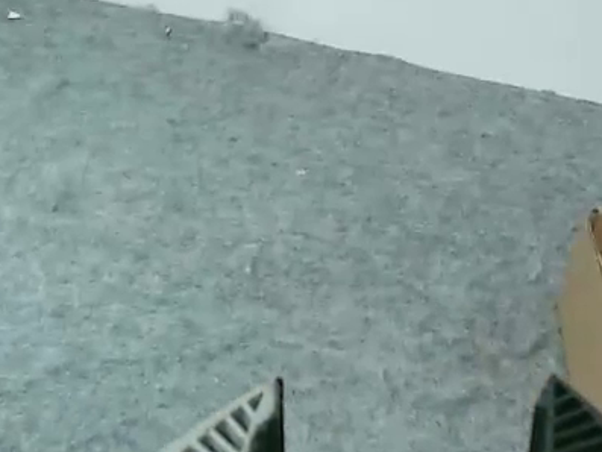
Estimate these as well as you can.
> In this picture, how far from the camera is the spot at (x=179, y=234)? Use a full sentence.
The camera sees the spot at (x=179, y=234) at a depth of 27.6 centimetres.
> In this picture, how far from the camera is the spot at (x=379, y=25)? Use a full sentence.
The camera sees the spot at (x=379, y=25) at a depth of 43.9 centimetres.
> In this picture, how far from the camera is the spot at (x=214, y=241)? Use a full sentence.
The camera sees the spot at (x=214, y=241) at a depth of 27.4 centimetres.
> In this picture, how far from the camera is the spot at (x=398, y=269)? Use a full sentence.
The camera sees the spot at (x=398, y=269) at a depth of 26.5 centimetres.
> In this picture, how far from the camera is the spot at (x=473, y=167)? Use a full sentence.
The camera sees the spot at (x=473, y=167) at a depth of 30.8 centimetres.
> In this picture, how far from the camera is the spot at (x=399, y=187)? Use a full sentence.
The camera sees the spot at (x=399, y=187) at a depth of 29.7 centimetres.
